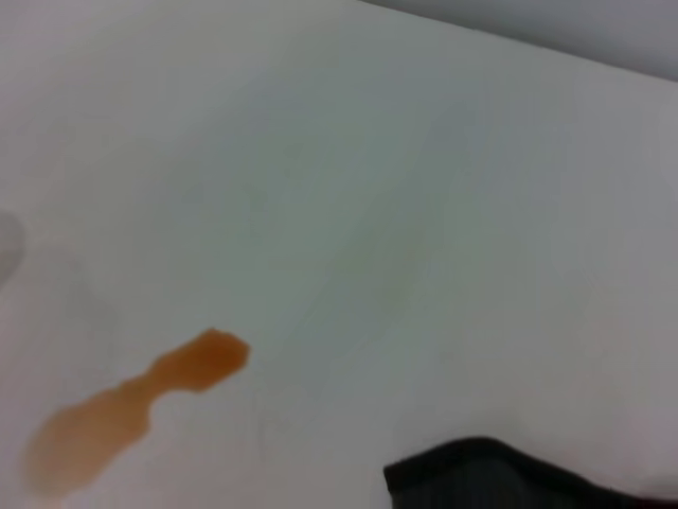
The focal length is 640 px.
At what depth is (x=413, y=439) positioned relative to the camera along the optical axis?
0.885 ft

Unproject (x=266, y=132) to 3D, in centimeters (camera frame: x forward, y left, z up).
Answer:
(39.4, 4.9, 7.6)

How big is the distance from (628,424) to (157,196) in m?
0.274

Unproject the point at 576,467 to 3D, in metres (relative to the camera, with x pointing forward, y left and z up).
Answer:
(0.253, -0.090, -0.082)

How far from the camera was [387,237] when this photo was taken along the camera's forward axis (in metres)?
0.332

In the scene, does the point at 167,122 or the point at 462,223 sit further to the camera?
the point at 167,122

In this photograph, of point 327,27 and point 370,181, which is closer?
point 370,181

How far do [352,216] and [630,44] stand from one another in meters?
0.186

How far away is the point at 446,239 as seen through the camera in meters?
0.324

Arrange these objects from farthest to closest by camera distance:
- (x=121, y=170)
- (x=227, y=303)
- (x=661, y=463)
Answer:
(x=121, y=170) → (x=227, y=303) → (x=661, y=463)

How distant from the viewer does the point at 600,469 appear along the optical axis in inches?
9.87

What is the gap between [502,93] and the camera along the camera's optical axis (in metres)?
0.375

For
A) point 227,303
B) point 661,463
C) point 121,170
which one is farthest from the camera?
point 121,170

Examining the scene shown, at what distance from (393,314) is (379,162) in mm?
98

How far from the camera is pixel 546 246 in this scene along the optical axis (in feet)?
1.022

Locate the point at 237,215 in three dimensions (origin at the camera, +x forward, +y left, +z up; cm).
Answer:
(35.9, 6.1, 2.3)

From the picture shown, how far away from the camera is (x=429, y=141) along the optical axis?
0.364 meters

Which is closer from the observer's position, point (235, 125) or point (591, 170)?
point (591, 170)

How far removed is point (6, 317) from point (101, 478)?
116mm

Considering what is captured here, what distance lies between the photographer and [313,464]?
0.271 meters

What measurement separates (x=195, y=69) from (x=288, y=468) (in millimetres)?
286

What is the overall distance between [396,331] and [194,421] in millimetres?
101

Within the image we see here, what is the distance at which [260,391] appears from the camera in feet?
0.969
